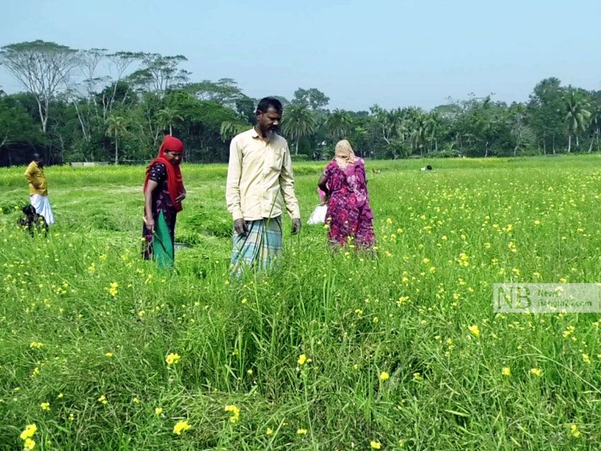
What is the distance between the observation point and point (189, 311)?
2.98 meters

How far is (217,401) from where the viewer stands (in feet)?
7.84

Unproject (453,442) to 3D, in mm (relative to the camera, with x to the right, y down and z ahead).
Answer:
(616, 870, 2106)

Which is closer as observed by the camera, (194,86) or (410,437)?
(410,437)

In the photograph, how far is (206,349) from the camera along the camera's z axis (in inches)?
107

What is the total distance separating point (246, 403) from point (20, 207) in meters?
10.7

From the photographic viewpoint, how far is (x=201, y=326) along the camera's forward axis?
2795 millimetres

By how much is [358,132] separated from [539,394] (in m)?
56.4

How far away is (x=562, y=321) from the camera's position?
255cm

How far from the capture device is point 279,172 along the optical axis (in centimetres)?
408

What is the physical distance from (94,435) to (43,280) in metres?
2.06

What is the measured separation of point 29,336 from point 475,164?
37.5 m

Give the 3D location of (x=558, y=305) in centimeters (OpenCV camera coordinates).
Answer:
(149, 46, 300)

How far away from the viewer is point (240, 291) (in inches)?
117

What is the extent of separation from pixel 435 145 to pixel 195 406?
199 ft

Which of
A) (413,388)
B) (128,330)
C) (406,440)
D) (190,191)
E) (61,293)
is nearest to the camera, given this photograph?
(406,440)

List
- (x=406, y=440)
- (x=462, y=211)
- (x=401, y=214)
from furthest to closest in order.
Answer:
1. (x=401, y=214)
2. (x=462, y=211)
3. (x=406, y=440)

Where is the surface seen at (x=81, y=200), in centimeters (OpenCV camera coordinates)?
(-557, -63, 1380)

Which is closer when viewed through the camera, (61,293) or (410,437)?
(410,437)

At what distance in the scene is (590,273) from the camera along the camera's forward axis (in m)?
3.82

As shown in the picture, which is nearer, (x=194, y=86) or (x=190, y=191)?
(x=190, y=191)

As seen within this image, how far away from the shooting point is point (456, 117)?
70.9 m

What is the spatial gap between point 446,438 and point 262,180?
238 cm
